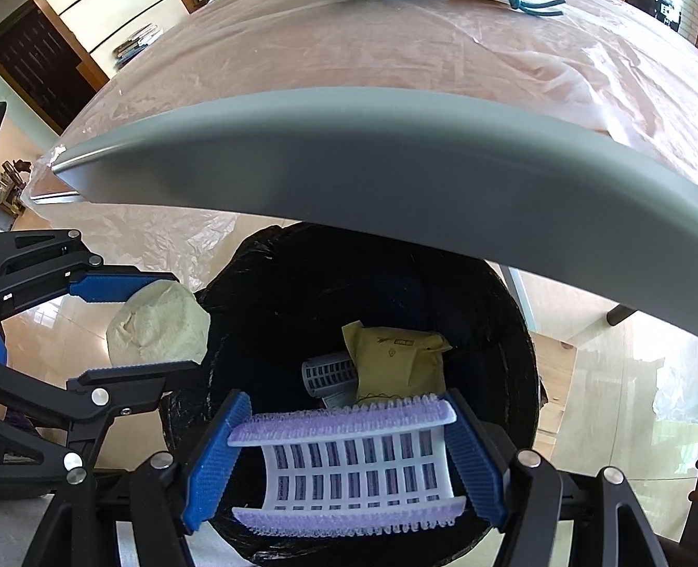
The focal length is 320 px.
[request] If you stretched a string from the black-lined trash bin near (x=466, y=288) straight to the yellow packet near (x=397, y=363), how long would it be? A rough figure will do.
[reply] approx. 0.09 meters
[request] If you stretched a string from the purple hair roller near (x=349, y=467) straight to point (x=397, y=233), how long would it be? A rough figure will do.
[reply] approx. 0.07 meters
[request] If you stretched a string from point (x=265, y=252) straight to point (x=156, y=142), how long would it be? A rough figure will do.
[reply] approx. 0.15 meters
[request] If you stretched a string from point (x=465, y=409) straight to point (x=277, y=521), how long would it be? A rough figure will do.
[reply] approx. 0.07 meters
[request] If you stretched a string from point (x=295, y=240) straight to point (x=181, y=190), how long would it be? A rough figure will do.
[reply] approx. 0.13 meters
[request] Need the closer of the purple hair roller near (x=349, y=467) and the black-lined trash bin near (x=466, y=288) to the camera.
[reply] the purple hair roller
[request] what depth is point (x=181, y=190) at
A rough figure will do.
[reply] approx. 0.09 meters
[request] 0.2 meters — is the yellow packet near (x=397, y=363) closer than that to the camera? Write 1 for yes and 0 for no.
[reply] 0
